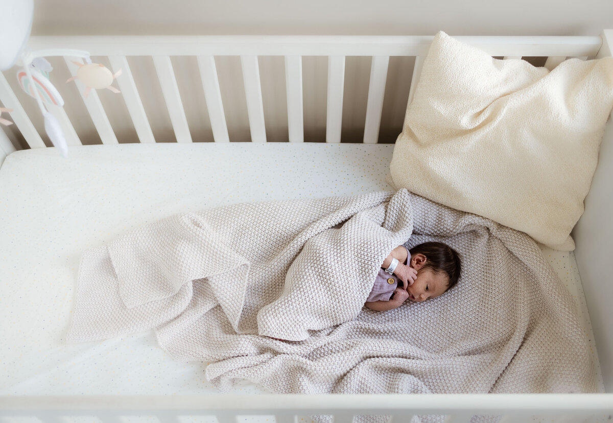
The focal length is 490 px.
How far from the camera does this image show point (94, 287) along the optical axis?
3.98 feet

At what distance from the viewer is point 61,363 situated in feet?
3.56

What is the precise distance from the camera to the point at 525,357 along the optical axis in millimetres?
1049

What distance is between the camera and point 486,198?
119cm

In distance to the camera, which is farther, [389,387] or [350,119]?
[350,119]

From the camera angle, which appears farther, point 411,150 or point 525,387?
point 411,150

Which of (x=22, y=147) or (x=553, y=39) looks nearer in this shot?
(x=553, y=39)

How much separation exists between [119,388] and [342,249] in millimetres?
576

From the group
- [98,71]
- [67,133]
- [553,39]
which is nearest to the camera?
[98,71]

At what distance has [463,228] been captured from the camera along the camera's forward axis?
124 centimetres

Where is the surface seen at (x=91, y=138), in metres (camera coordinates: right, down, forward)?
(-0.71, -0.24, 1.61)

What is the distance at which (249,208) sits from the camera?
125 cm

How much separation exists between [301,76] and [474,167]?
1.64 feet

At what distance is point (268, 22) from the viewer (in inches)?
50.0

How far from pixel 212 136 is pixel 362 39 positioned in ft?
2.10

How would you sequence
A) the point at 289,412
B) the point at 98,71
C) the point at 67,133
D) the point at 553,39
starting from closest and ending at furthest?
the point at 289,412 < the point at 98,71 < the point at 553,39 < the point at 67,133

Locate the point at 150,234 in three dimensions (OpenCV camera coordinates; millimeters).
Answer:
(-402, 59, 1259)

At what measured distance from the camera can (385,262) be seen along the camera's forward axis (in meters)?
1.18

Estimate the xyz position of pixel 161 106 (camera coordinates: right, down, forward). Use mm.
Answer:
(-441, -320, 1482)

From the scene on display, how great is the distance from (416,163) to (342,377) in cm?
56

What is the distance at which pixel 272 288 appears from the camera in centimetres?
121

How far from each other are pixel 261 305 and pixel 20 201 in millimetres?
750

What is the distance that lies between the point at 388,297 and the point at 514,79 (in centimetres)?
60
